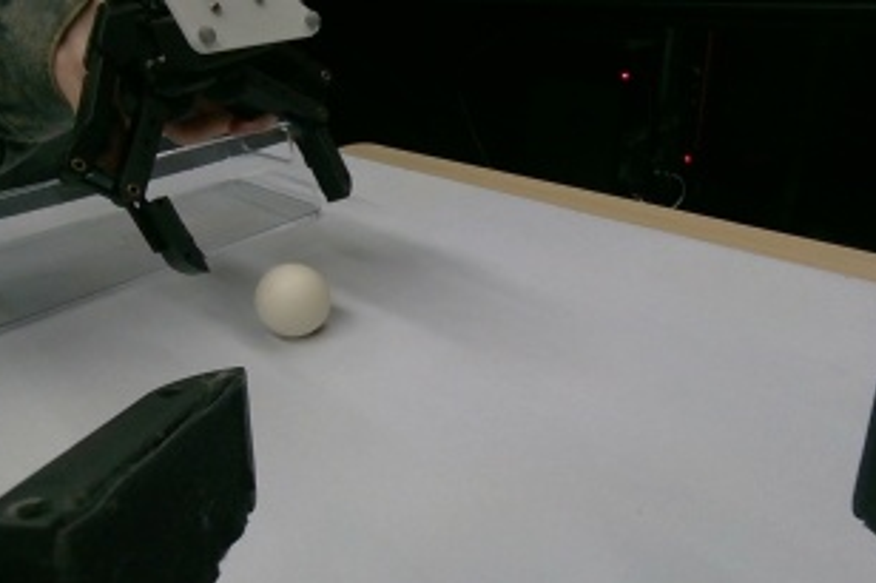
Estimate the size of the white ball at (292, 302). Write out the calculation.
Actual span: about 3.8 cm
Edges: (292, 265), (292, 337)
Span in pixels = 337 - 265 = 72 px
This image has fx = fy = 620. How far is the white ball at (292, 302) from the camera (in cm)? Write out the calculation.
Depth = focal length * actual span / span in pixels = 620 * 3.8 / 72 = 32.7 cm
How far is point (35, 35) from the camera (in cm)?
28.4
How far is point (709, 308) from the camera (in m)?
0.352
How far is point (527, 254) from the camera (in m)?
0.426
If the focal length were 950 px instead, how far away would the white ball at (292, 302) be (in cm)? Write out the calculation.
Depth = focal length * actual span / span in pixels = 950 * 3.8 / 72 = 50.1 cm
